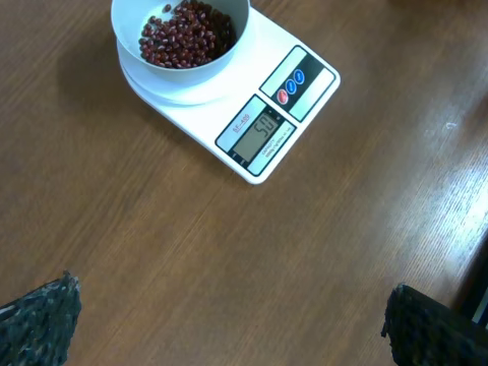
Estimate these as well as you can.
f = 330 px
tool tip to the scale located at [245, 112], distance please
The scale located at [245, 112] is 260 millimeters away.
